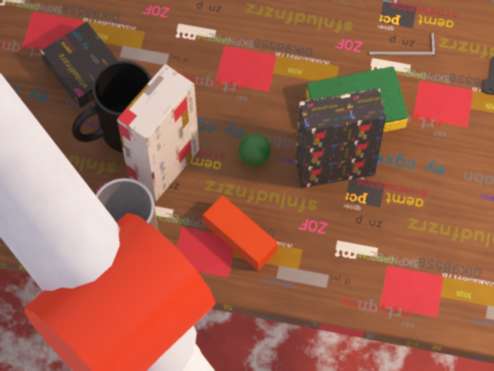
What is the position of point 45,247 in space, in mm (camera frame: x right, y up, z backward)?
(-164, -51, -1220)

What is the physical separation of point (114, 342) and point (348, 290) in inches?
23.90

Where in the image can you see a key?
(489,81)

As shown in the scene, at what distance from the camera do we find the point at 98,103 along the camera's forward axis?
1.75 metres

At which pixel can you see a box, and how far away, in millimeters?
(160, 131), 1671 millimeters

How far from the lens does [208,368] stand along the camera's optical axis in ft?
4.48

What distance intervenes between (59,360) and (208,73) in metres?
0.96

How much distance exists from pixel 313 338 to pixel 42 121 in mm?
984

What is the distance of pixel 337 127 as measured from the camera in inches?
66.00

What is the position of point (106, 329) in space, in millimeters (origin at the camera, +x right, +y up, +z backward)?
(-113, -116, -1207)

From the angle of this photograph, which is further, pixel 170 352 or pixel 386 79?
pixel 386 79

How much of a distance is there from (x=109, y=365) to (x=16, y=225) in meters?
0.14

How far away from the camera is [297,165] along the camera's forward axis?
1818mm

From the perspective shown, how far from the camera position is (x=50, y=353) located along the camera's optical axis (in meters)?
2.69

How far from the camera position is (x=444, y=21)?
1910mm

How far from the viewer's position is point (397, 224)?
180.4cm

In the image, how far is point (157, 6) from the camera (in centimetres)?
191.9

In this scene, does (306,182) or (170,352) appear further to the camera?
(306,182)

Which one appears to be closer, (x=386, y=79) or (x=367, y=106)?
(x=367, y=106)
